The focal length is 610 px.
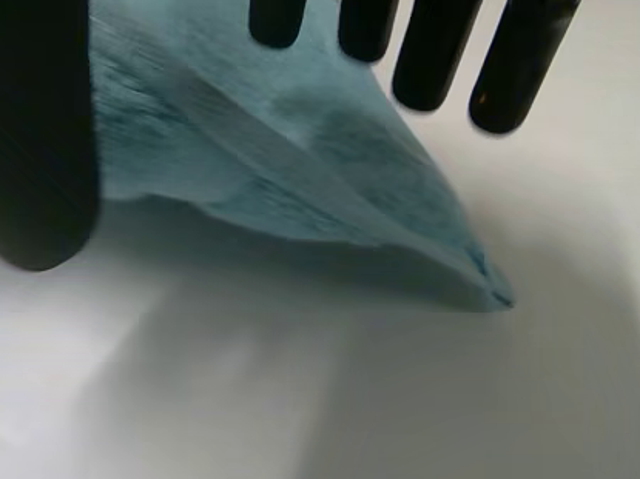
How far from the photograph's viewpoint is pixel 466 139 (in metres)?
0.35

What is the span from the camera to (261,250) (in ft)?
0.91

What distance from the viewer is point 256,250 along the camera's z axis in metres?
0.28

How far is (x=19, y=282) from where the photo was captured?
26.2cm

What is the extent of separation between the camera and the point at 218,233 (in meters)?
0.29

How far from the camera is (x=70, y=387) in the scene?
0.23 m

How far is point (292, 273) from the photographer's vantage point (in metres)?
0.27

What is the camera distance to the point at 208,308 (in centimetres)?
25.4

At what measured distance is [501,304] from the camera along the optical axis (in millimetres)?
256
